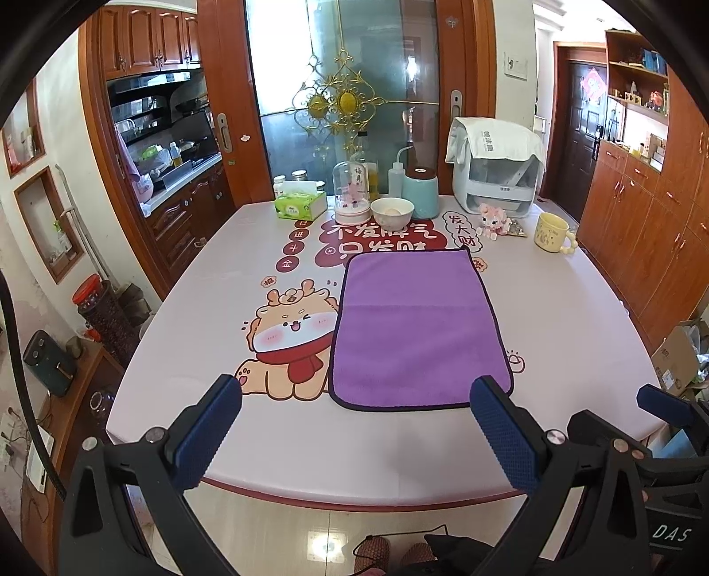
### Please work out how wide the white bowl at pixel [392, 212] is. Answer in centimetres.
9.5

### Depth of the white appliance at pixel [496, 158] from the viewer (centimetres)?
59.2

